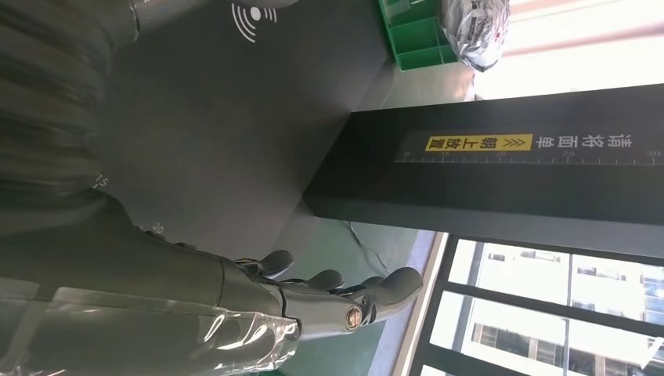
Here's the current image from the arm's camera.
> How far is the spot at (x=307, y=270) from me, looking through this camera? Roughly is fine.
37 centimetres.
> please estimate depth for the spot at (x=104, y=140)
Roughly is fine.
19 centimetres.
> Give an estimate of the distance between the spot at (x=104, y=140) and the spot at (x=307, y=270). Roughly is fine.
24 centimetres.
